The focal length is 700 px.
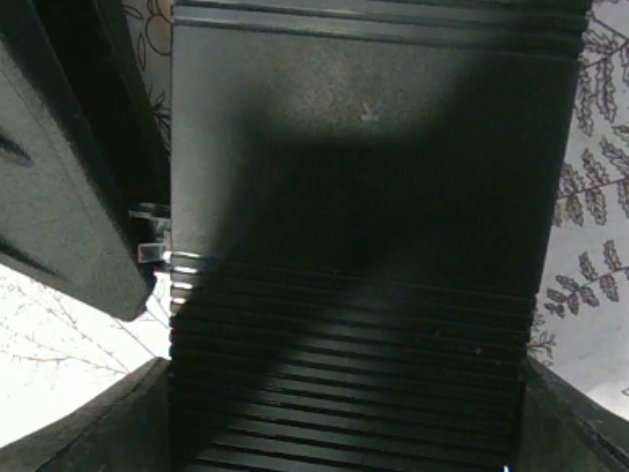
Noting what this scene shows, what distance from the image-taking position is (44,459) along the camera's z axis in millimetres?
89

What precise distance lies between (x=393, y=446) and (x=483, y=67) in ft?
0.23

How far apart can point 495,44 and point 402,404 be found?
0.06 metres

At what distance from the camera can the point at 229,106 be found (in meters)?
0.12

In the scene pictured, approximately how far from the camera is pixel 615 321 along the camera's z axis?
140mm

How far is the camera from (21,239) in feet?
0.43

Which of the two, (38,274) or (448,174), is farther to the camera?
(38,274)

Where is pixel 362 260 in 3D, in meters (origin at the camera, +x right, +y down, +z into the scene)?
(0.008, 0.004, 0.120)

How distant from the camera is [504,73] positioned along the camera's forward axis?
0.11m

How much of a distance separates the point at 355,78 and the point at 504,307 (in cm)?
4.5

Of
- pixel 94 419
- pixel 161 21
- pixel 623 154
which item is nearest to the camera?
pixel 94 419

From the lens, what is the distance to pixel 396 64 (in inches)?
4.38

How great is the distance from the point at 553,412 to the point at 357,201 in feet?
0.15

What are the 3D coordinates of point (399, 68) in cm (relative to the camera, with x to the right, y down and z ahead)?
(1.3, -2.6, 11.1)

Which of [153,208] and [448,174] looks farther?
[153,208]

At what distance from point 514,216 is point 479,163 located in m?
0.01

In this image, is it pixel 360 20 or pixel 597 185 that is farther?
pixel 597 185

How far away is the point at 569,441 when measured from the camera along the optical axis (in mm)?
98

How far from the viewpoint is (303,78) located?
11.4 centimetres

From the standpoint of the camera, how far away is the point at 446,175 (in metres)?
0.11

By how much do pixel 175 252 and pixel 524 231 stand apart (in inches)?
2.37

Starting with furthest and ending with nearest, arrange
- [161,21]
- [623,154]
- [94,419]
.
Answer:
[161,21] → [623,154] → [94,419]

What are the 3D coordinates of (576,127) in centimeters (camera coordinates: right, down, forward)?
(5.0, -2.1, 13.3)
